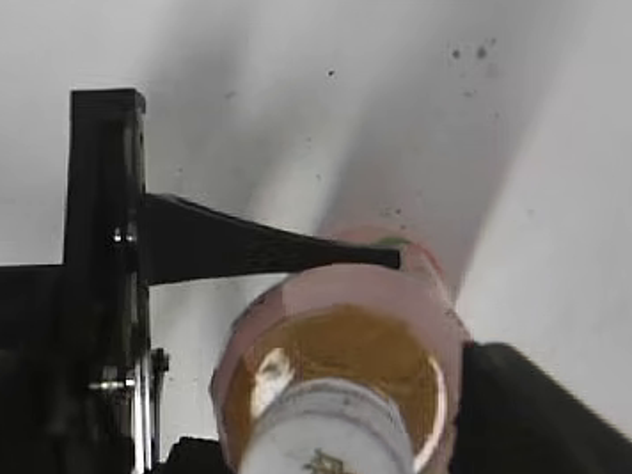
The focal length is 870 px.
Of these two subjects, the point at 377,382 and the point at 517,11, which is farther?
the point at 517,11

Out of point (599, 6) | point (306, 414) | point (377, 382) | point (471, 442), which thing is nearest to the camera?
point (471, 442)

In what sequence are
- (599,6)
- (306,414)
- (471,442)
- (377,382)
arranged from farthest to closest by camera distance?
(599,6)
(377,382)
(306,414)
(471,442)

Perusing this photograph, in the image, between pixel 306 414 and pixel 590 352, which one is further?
pixel 590 352

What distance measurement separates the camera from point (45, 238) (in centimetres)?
37.8

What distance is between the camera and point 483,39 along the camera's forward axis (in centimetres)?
35.2

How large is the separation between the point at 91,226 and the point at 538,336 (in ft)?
0.663

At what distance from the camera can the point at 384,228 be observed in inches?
14.29

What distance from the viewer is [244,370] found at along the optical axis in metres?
0.197

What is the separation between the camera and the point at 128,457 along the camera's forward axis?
250 millimetres

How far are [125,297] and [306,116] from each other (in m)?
0.148

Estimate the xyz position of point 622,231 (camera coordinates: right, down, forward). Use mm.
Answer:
(120, -2, 354)

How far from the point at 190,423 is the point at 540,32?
0.217m

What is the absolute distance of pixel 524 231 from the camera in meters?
0.358

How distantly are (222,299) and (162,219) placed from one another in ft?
0.467

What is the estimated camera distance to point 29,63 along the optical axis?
1.219 ft

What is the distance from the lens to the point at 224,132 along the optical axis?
1.201 feet

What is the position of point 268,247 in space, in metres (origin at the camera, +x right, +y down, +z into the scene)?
(-0.013, 0.003, 0.238)

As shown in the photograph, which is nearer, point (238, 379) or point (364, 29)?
point (238, 379)

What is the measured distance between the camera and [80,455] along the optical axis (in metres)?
0.223

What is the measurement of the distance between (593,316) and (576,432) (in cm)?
27.6

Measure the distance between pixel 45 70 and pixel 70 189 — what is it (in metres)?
0.156

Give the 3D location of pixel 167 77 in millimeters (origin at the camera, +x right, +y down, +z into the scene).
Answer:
(-63, -68, 366)
